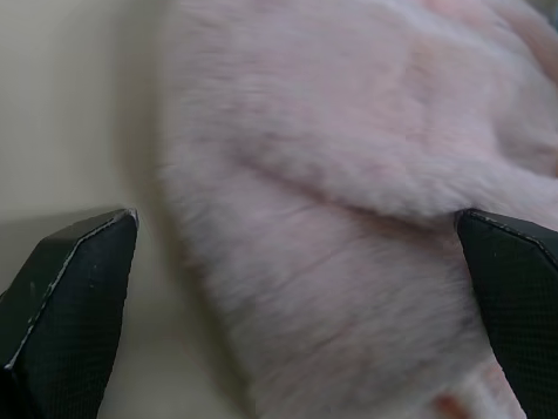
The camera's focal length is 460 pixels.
When the spot at (521,132) and the spot at (403,236) are compared by camera distance, the farther is the spot at (521,132).
In camera coordinates, the spot at (393,168) has a depth of 0.096 metres.
From the look of it, the spot at (205,184) is 0.091 metres from the camera.
The Euclidean distance from the spot at (521,132) to the spot at (485,218) measures 0.056 metres.
